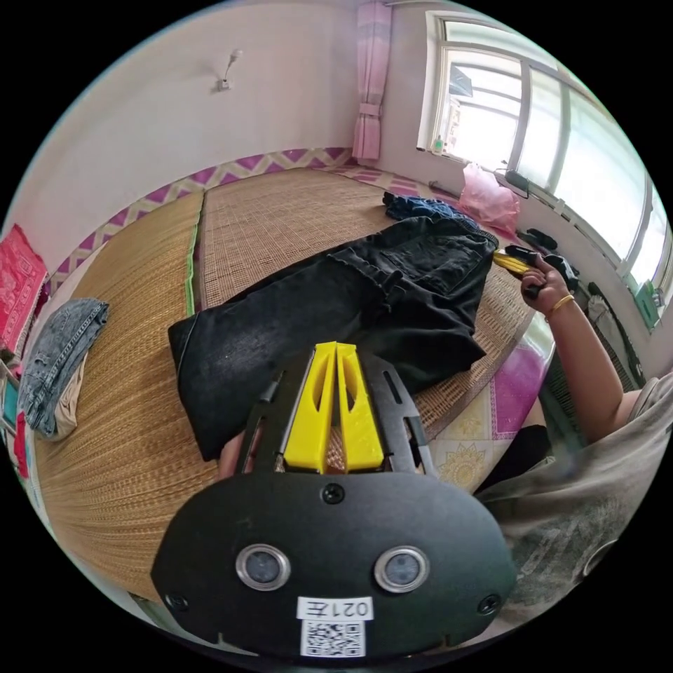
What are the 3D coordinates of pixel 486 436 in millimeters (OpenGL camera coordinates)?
(314, -198, -323)

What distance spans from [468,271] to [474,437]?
0.494m

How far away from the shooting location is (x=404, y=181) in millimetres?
1693

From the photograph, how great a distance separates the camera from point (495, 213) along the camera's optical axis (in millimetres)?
982

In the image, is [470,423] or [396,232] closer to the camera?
[470,423]

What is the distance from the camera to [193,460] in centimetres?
26.4

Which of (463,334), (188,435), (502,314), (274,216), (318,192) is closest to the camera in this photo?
(188,435)

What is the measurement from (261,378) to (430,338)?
1.150ft

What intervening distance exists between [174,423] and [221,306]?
0.944 feet

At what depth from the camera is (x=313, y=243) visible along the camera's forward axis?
686 mm

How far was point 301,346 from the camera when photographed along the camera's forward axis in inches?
15.06

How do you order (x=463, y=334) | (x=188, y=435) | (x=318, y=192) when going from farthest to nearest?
(x=318, y=192)
(x=463, y=334)
(x=188, y=435)

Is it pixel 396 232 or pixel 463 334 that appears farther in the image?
pixel 396 232

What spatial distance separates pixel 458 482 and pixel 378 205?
4.320 feet

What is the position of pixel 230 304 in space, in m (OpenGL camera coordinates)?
(-0.264, 0.095, -0.437)

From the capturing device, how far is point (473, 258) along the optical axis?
22.48 inches

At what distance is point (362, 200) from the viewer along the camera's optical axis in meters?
1.059

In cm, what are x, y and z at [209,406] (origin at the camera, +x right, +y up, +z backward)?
(-21.3, -10.4, -27.6)

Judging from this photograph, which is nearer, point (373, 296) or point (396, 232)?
point (373, 296)

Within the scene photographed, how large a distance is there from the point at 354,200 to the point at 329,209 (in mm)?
268

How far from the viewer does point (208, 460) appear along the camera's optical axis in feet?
0.816

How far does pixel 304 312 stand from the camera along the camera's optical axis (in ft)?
1.452

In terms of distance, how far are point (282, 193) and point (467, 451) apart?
1.770 metres
